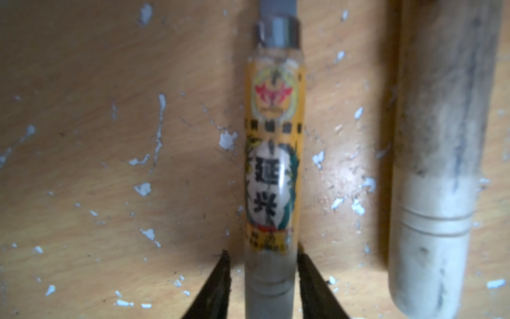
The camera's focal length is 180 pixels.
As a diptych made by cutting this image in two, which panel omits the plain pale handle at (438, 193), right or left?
left

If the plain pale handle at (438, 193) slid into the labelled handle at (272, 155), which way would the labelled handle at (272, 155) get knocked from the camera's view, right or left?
left

